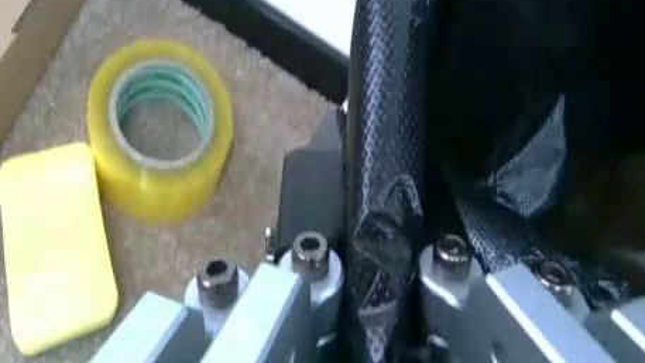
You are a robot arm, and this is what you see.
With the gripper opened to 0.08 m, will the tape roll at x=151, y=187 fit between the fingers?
no
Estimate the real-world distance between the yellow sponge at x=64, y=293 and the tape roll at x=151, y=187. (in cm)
8.4 cm
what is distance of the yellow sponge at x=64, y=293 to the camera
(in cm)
32.5 cm
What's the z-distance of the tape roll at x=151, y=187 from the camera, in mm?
368 mm
